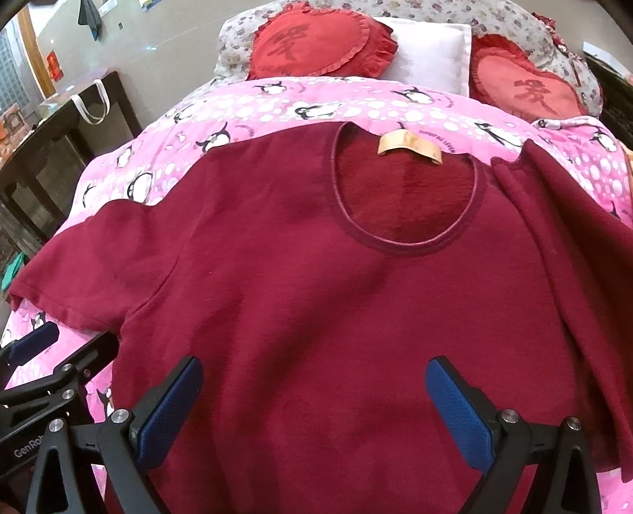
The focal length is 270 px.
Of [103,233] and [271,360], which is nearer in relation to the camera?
[271,360]

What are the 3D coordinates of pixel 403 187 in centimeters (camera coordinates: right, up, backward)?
(5.4, 4.5, -15.7)

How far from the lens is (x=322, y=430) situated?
0.384ft

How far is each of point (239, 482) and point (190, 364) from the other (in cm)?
8.2

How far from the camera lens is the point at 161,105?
120.4 centimetres

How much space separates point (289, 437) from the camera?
117 mm

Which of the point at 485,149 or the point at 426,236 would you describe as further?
the point at 485,149

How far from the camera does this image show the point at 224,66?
0.73 metres

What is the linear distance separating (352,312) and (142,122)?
1897 mm

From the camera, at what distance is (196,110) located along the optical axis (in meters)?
0.29

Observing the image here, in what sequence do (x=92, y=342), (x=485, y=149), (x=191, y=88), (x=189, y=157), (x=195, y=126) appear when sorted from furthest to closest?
(x=191, y=88), (x=195, y=126), (x=189, y=157), (x=485, y=149), (x=92, y=342)

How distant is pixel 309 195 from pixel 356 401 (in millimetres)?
135

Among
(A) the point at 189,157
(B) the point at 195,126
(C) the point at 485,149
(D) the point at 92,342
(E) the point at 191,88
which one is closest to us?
(D) the point at 92,342

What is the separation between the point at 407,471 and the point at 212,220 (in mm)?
214

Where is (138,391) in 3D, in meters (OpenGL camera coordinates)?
(-0.120, -0.088, -0.133)

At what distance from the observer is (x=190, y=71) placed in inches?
39.98

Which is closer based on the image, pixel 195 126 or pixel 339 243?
pixel 339 243

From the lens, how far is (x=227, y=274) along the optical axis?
0.17m

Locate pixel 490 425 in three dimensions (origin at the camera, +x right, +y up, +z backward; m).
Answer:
(0.053, -0.049, -0.056)

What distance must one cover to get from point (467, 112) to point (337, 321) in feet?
0.86

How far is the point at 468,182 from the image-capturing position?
0.506 ft

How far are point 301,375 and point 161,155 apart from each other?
0.29 metres

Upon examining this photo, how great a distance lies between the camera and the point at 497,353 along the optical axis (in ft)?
0.36
